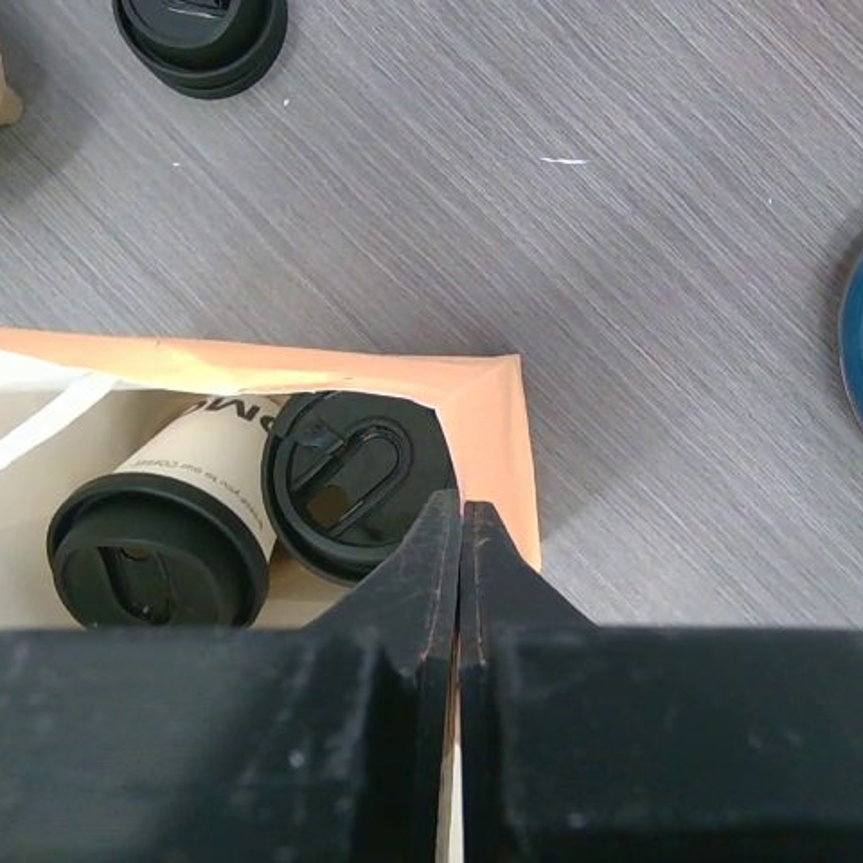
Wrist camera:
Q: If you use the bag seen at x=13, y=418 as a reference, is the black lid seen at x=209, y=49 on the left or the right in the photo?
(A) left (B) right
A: B
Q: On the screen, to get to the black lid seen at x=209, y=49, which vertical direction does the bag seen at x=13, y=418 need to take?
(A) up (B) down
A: A
